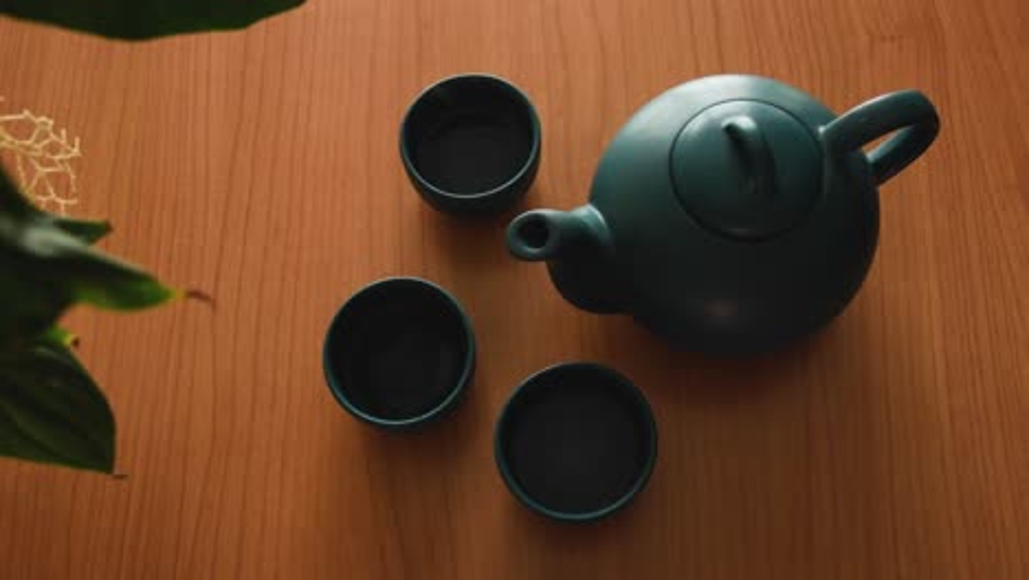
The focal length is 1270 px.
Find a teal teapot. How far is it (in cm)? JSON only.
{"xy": [731, 212], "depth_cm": 50.2}
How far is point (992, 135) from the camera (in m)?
0.605
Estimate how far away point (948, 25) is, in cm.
62.3
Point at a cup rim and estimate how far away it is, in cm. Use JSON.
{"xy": [614, 504], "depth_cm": 54.3}
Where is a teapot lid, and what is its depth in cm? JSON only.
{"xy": [746, 170], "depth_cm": 49.6}
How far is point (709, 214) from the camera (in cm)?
50.5
